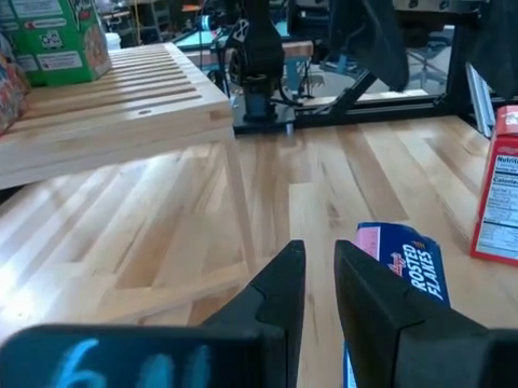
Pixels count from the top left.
A person stands in front of the camera, facing it. Which of their hands, left or right, is farther from the small blue cardboard cereal box seen at (405, 251)?
Right
Viewed in portrait after an anticlockwise quarter-turn, does the small blue cardboard cereal box seen at (405, 251) lie toward the top or bottom?
Top
